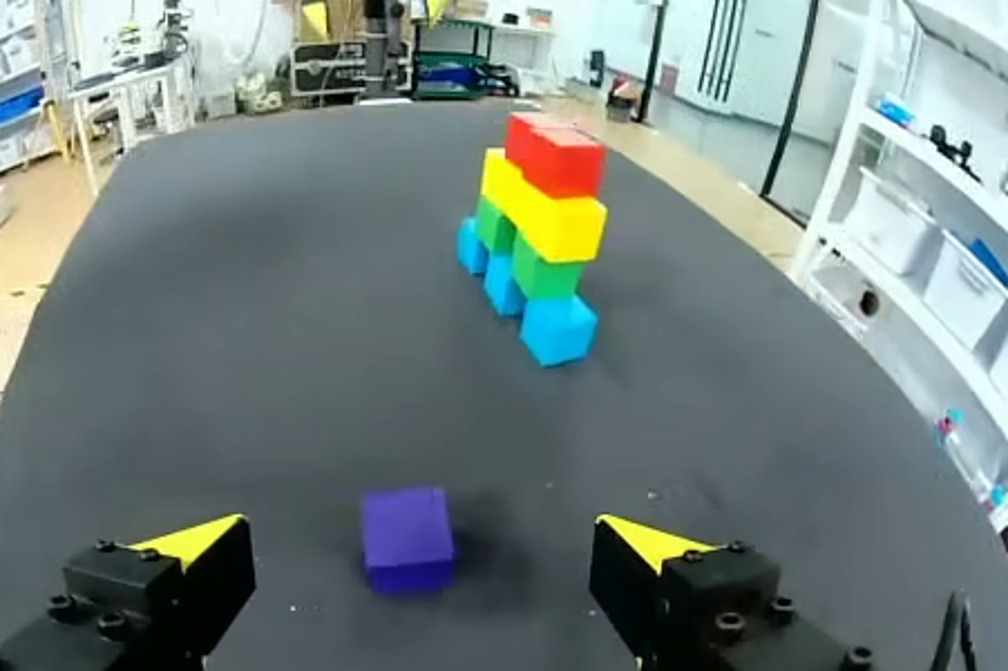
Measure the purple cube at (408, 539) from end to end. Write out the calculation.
Actual size: about 2.9 cm
Endpoints: (365, 543), (450, 536)
Size in pixels = sqrt((450 - 365)^2 + (543 - 536)^2) = 85 px
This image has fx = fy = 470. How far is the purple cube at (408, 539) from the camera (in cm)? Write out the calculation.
Distance from the camera = focal length * actual size / size in pixels = 470 * 2.9 / 85 = 16.0 cm
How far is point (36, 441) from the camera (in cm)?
19.0
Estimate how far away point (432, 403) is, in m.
0.238
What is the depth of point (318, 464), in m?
0.206
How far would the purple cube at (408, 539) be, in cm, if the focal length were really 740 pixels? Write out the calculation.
Distance from the camera = focal length * actual size / size in pixels = 740 * 2.9 / 85 = 25.2 cm
